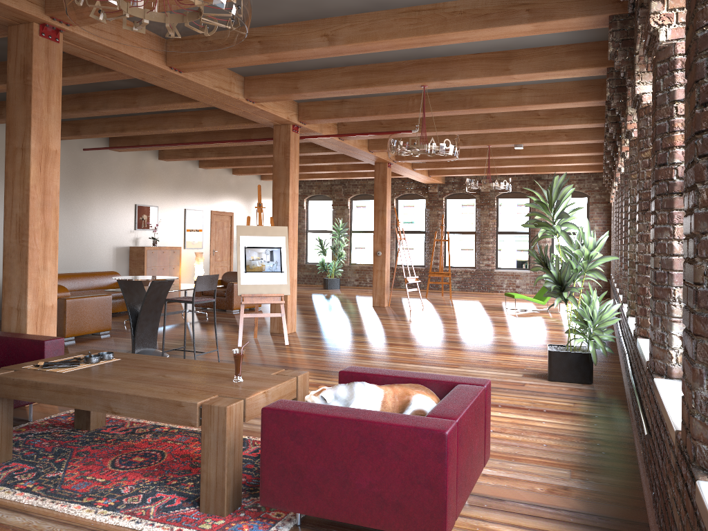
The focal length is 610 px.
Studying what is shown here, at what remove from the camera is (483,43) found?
20.4 feet

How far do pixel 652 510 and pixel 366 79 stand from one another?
17.1ft

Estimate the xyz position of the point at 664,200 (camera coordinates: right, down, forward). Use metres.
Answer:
(1.60, -0.19, 3.16)

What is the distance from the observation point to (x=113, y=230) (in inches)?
484

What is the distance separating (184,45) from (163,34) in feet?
0.40

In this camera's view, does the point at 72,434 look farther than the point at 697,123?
Yes

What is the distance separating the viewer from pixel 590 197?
16.0m

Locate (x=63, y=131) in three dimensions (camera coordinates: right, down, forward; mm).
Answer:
(-5038, -1832, 10640)

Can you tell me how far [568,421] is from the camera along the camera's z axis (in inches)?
186

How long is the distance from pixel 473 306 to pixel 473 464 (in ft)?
35.1

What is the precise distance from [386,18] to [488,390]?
3429 millimetres

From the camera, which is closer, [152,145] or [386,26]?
[386,26]

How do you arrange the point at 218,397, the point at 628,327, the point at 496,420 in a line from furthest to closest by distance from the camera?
the point at 628,327, the point at 496,420, the point at 218,397

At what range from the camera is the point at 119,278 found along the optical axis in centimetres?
672

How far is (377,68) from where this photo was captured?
6.93 metres

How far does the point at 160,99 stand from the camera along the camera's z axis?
8.06 metres

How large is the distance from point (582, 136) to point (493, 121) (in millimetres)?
1918

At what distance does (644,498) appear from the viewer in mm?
3277

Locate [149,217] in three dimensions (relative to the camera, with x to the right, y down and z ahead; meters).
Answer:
(-4.42, -0.43, 13.25)

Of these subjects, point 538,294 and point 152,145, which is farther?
point 538,294

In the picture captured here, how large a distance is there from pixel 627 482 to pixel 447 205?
1441cm

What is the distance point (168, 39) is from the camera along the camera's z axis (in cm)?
314

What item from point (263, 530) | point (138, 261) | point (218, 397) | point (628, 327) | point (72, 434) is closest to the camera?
point (263, 530)
